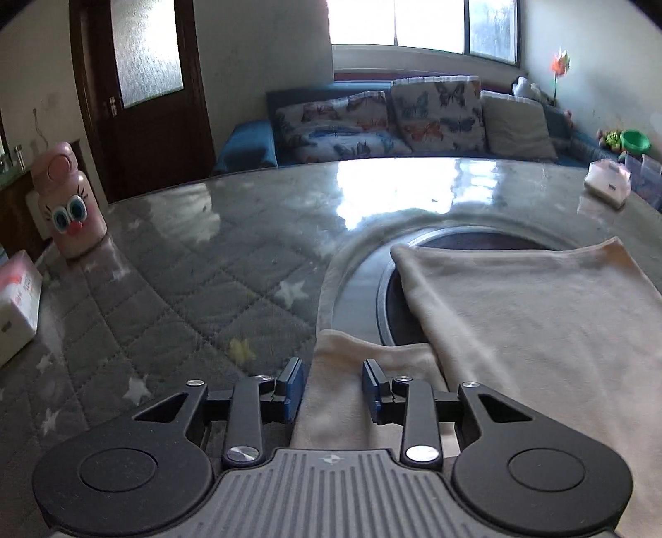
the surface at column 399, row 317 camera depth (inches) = 8
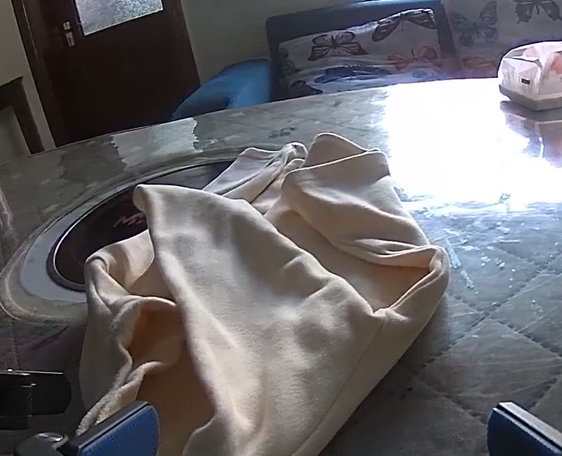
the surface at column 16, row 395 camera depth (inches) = 6
